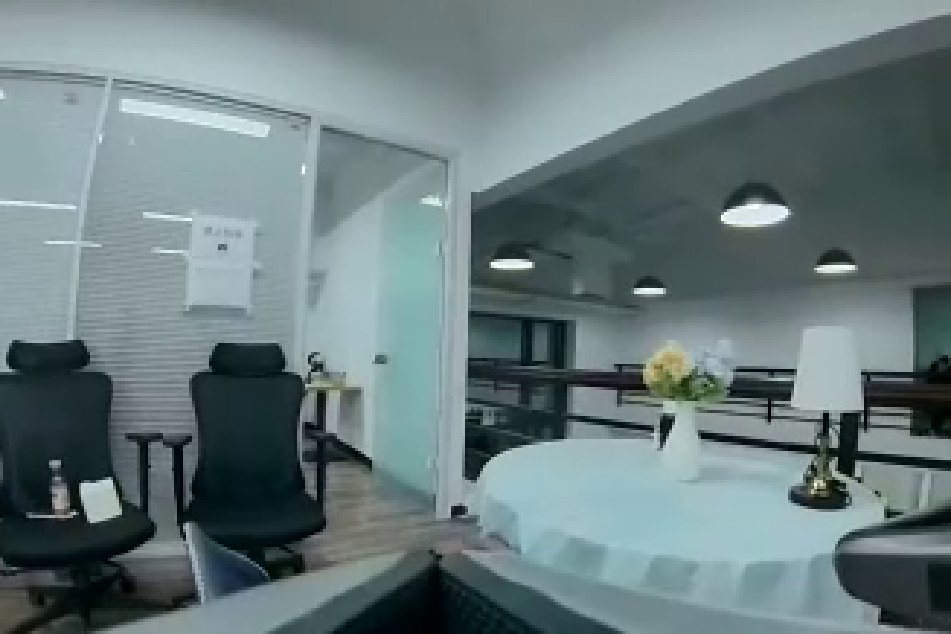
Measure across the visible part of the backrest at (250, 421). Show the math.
Actual span: about 45.2 cm
Edges: (196, 421), (298, 421)
Span in the image = 298 - 196 = 102 px
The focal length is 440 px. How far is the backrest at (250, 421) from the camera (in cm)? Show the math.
Depth = focal length * actual span / span in the image = 440 * 45.2 / 102 = 195.0 cm
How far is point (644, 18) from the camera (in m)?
1.777
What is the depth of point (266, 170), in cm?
216.0
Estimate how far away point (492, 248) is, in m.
5.344
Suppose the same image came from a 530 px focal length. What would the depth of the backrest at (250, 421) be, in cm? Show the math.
Depth = focal length * actual span / span in the image = 530 * 45.2 / 102 = 234.9 cm
